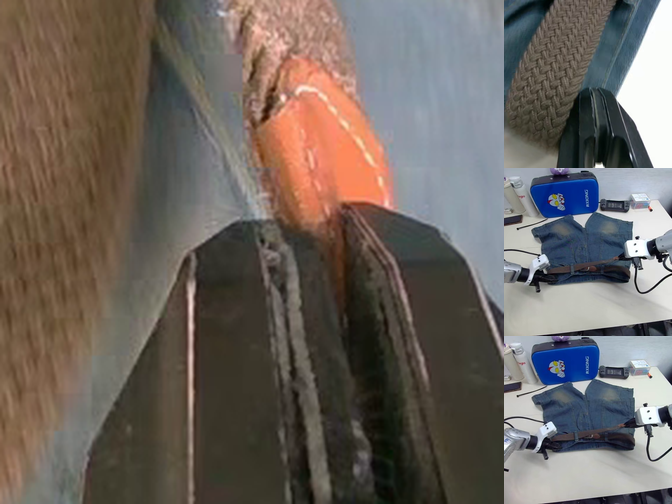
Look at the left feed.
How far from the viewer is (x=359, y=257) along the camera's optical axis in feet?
0.267

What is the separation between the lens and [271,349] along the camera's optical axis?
6.8 cm

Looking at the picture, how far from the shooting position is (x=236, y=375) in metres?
0.067

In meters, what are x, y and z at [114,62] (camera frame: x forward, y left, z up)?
(0.154, 0.023, 0.032)

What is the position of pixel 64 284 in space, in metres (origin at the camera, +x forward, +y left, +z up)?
(0.146, 0.029, -0.005)

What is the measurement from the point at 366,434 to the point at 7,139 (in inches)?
3.53

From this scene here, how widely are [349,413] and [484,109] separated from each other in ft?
0.518

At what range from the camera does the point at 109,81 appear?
15.3 centimetres

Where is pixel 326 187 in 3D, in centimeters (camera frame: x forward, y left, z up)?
(9.2, -0.7, 0.6)

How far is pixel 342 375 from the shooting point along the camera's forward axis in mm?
69

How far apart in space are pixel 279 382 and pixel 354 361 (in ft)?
0.047

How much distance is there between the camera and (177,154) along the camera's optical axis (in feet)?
0.550

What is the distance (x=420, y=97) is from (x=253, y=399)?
151mm

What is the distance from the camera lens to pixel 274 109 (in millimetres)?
95

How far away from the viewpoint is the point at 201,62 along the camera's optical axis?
170 millimetres

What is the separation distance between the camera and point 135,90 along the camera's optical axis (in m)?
0.157

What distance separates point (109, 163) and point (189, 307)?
0.084m
